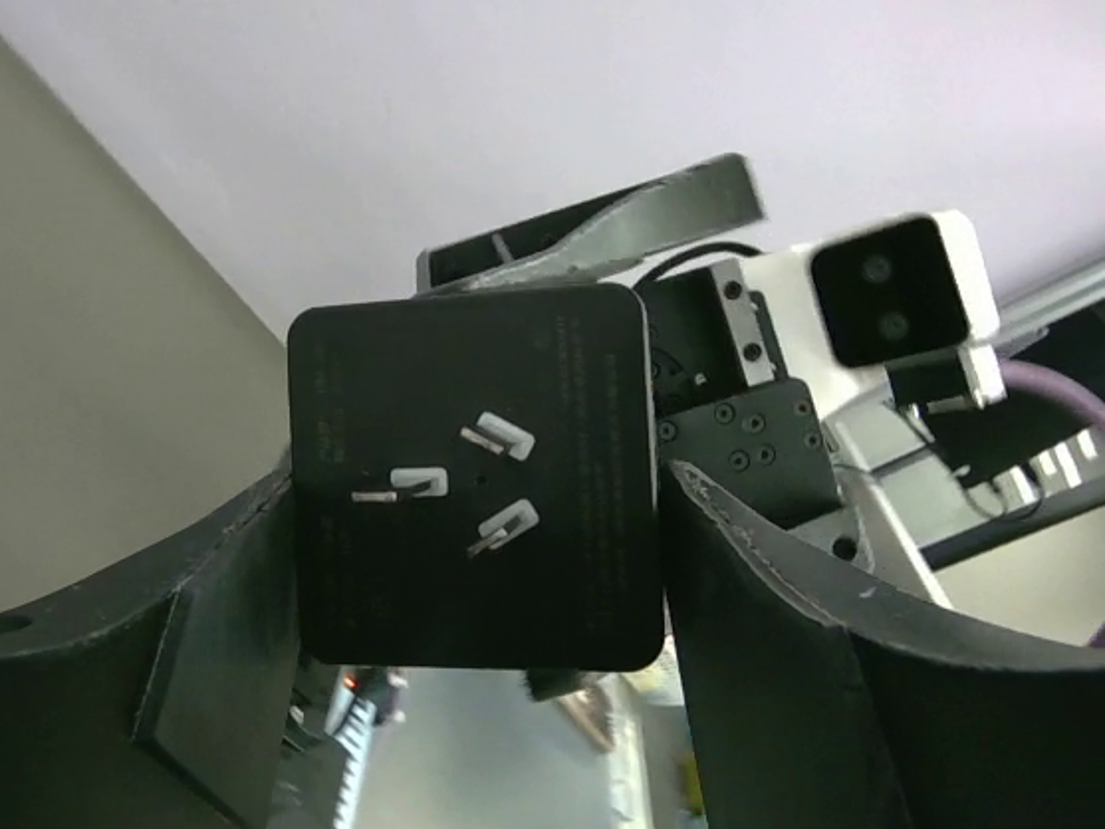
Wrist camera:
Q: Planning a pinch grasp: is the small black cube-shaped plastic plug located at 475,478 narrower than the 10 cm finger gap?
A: yes
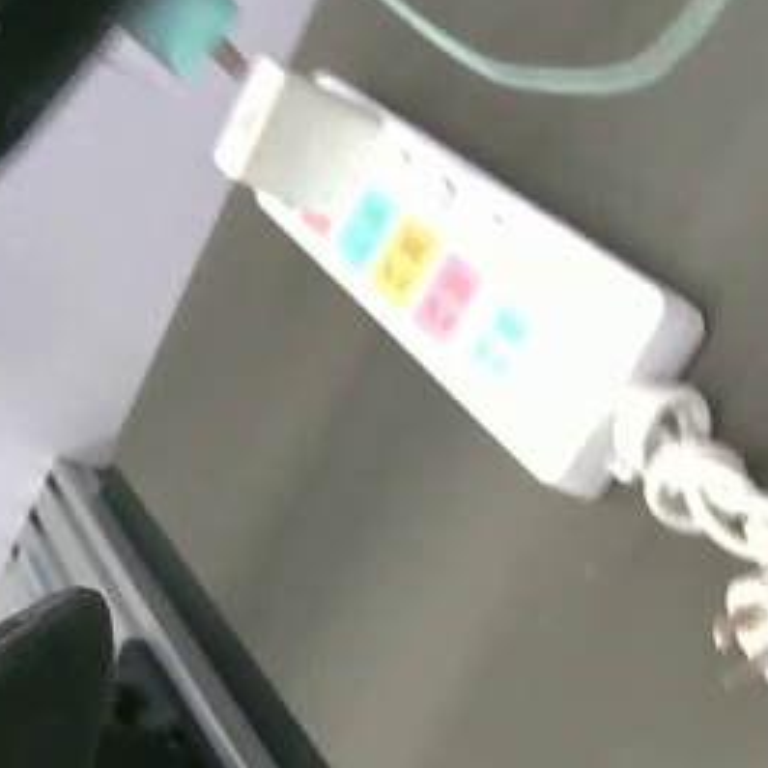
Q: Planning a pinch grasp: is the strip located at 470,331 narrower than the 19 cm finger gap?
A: yes
